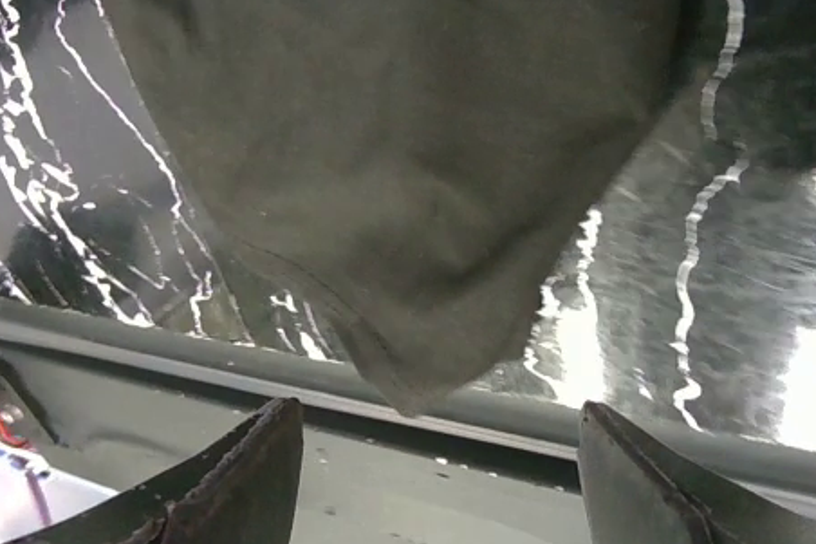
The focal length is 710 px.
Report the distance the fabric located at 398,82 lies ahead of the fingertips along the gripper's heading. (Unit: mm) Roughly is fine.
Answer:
Approx. 75 millimeters.
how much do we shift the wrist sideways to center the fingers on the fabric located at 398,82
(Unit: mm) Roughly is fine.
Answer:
9 millimeters left to line up with the fabric located at 398,82.
